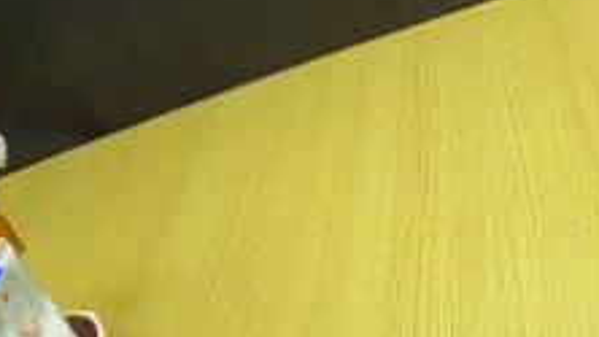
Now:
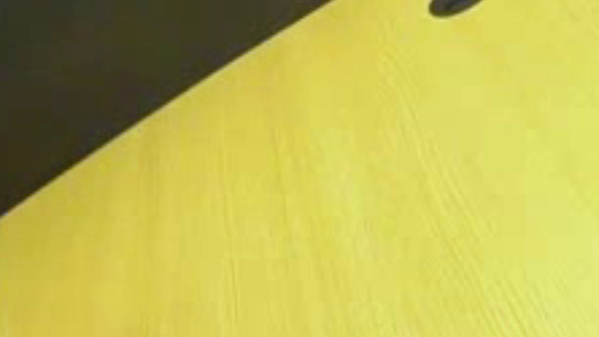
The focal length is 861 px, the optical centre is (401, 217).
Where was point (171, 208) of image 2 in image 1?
[447, 123]
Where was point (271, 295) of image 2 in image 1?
[574, 229]
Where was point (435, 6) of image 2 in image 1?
out of view
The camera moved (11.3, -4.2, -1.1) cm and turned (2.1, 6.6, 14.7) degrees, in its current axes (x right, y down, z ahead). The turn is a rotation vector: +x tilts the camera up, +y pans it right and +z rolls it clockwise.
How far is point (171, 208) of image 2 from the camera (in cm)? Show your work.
In image 1: (447, 123)
Lens distortion: too large to triangulate
Depth by eye ~ 60.5 cm
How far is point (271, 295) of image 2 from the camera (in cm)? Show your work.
In image 1: (574, 229)
Lens distortion: too large to triangulate
Depth by eye ~ 47.1 cm
